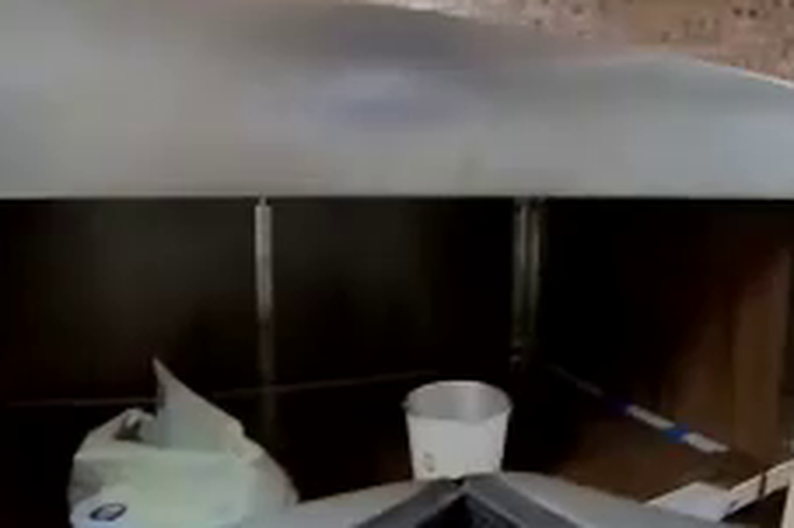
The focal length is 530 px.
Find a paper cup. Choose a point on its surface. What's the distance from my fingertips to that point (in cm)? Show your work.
Where the fingertips would meet: pixel (466, 469), depth: about 11.0 cm
Paper cup: pixel (466, 424), depth: about 31.8 cm
Ahead = object depth - fingertip depth = 31.8 - 11.0 = 20.8 cm
Right of the fingertips: about 1.5 cm
Down from the fingertips: about 7.1 cm
Total distance = sqrt(ahead^2 + right^2 + down^2) = sqrt(20.8^2 + 1.5^2 + 7.1^2) = 22.0 cm
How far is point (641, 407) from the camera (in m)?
0.52
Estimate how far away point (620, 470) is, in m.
0.41
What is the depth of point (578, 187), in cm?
24.6
